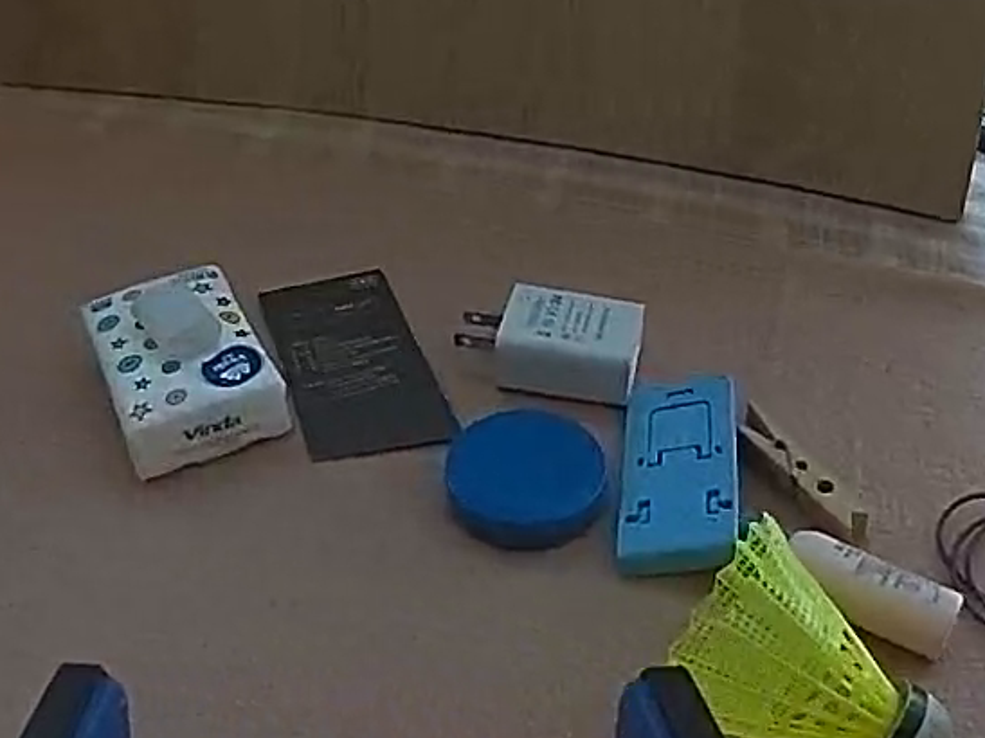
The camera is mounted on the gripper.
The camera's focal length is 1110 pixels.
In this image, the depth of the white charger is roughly 363mm.
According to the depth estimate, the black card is 384mm from the camera.
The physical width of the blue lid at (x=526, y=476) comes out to 51mm.
